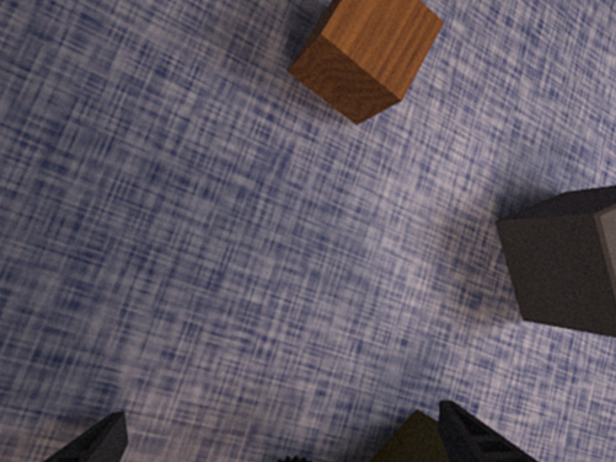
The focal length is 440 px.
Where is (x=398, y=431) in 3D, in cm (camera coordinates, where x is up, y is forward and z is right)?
(-8.6, 19.0, 3.9)

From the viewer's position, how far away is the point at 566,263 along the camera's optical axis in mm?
186

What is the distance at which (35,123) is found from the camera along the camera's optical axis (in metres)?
0.144

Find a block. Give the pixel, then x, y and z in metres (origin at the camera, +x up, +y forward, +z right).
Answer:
(367, 52), at (0.062, 0.153, 0.020)

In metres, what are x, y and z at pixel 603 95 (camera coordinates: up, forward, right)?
(0.077, 0.250, 0.166)

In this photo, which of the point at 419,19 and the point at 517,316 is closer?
the point at 419,19

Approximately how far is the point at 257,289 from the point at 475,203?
11.4 centimetres

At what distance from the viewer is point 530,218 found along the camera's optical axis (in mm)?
196

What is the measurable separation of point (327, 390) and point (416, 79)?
0.142m

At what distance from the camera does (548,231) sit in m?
0.189

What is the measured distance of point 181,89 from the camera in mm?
162

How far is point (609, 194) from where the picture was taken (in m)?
0.193

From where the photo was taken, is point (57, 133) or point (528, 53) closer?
point (57, 133)

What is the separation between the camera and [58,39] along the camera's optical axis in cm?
14.8

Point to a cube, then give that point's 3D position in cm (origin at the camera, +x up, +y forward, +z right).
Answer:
[567, 259], at (-1.2, 18.5, 10.9)

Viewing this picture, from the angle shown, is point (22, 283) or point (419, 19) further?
point (419, 19)

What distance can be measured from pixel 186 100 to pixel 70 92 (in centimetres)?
3.8

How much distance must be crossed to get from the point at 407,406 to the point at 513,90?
0.163 meters

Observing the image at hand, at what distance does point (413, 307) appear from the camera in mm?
197
